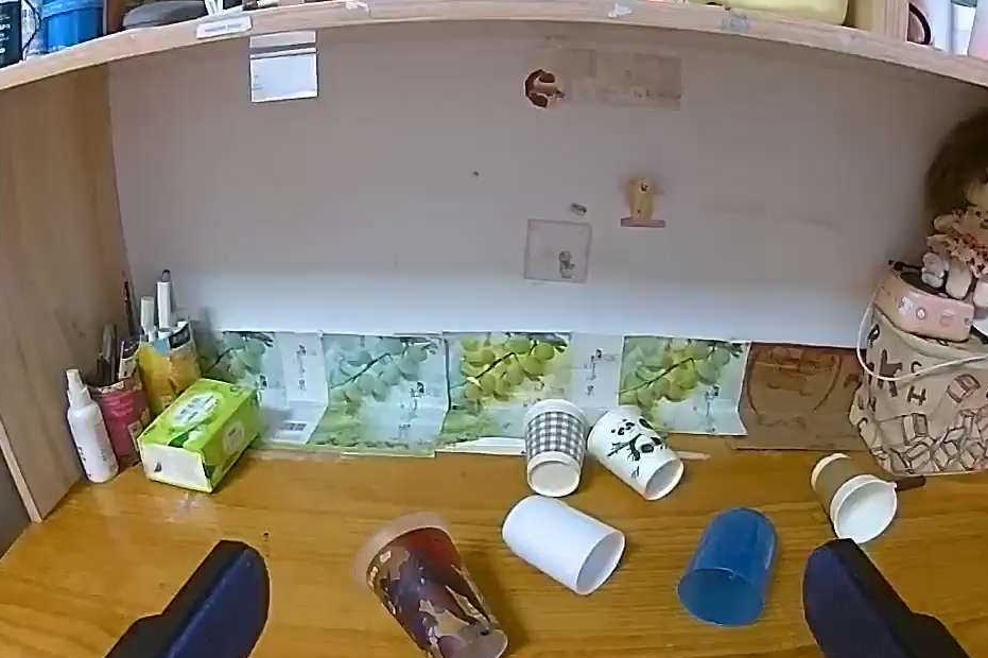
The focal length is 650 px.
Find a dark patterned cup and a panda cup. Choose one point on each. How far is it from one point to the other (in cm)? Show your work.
Dark patterned cup: at (435, 596), depth ≈ 43.3 cm
Panda cup: at (637, 453), depth ≈ 62.7 cm
Gap in the image plane ≈ 18.7 cm
Depth gap = 62.7 - 43.3 = 19.4 cm
Straight-line distance = √(gap in the image plane² + depth gap²) = √(18.7² + 19.4²) = 26.9 cm
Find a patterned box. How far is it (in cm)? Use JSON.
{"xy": [942, 411], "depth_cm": 62.4}
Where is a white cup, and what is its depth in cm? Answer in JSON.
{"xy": [562, 543], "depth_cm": 51.3}
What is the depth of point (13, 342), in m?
0.50
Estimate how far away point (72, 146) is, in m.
0.57
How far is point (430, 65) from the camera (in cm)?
62.5
